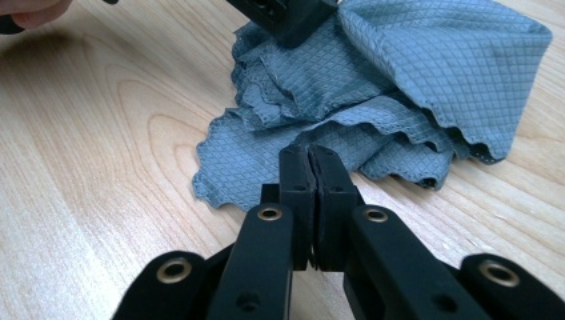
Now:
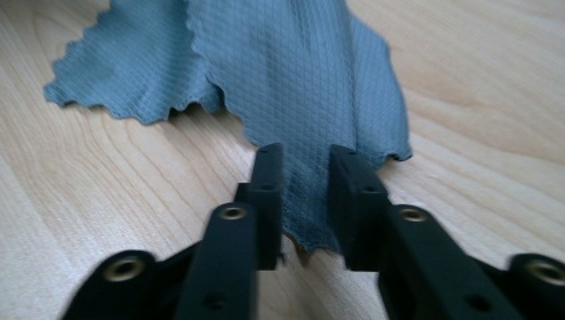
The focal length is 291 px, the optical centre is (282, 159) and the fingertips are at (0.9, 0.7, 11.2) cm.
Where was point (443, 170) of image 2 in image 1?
[510, 209]
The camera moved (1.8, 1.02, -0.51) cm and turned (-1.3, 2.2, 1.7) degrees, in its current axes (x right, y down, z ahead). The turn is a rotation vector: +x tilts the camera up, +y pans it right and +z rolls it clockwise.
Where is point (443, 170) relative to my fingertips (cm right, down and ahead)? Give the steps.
In image 1: (510, 209)
Lens distortion: small
Without the rotation = (510, 209) rotated by (1.3, -2.2, -1.7) degrees = (493, 195)
Disparity in x = 493 − 443 = 50 px
Pixels from centre = 493 − 282 = 211 px
Depth = (focal length × move right − pixels from centre × move ahead) ÷ disparity = (291 × 1.8 − 211 × (-0.51)) ÷ 50 = (523.8 − (-107.61)) ÷ 50 = 631.41 ÷ 50 = 12.6 cm
Right of the camera = (x − centre x) × depth ÷ focal length = (443 − 282) × 12.6 ÷ 291 = 7.0 cm
Down from the camera = (y − centre y) × depth ÷ focal length = (170 − 159) × 12.6 ÷ 291 = 0.5 cm
Offset = (right, down, depth) − fingertips = (7.0, 0.5, 12.6) − (0.9, 0.7, 11.2) = (6.1, -0.2, 1.4) cm
Would the fingertips close on that exact spot? no
